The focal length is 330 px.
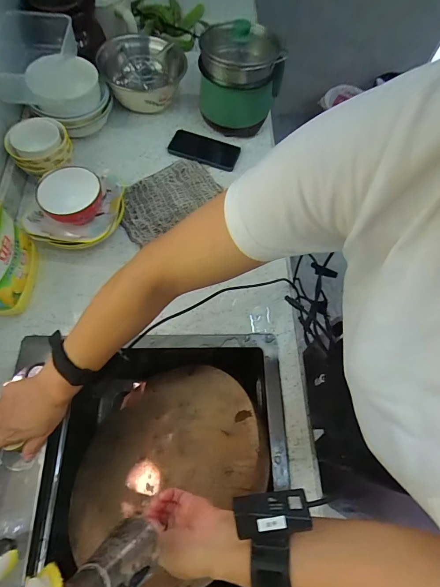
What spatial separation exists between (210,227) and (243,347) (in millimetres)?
332

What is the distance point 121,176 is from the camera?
763 mm

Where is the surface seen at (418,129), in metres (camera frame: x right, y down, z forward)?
(0.106, -0.088, 0.178)

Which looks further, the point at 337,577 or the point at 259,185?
the point at 337,577

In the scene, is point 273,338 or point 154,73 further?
point 154,73

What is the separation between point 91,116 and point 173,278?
0.64 m

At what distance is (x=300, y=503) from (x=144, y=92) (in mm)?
881

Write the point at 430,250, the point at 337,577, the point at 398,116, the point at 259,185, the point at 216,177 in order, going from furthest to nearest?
the point at 216,177 > the point at 337,577 > the point at 259,185 > the point at 430,250 > the point at 398,116

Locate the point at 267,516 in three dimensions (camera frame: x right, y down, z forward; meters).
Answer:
(0.043, 0.201, 0.301)

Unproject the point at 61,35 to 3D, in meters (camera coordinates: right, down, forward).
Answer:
(-0.341, -0.554, 0.716)

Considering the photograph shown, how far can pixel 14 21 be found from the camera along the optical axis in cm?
68.9

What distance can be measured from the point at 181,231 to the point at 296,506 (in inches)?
11.05

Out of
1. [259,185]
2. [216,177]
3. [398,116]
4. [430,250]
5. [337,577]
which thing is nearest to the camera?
[398,116]

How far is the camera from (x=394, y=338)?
0.853 feet

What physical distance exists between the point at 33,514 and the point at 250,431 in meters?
0.35

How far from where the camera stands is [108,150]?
2.588 feet

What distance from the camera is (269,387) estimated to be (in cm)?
58.1

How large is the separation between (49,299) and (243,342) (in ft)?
1.23

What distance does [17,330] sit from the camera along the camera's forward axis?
596 mm

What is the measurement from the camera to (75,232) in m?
0.64

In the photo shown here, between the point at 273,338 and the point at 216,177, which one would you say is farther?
the point at 216,177

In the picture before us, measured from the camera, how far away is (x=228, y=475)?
49.7cm

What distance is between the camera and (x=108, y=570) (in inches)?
9.99
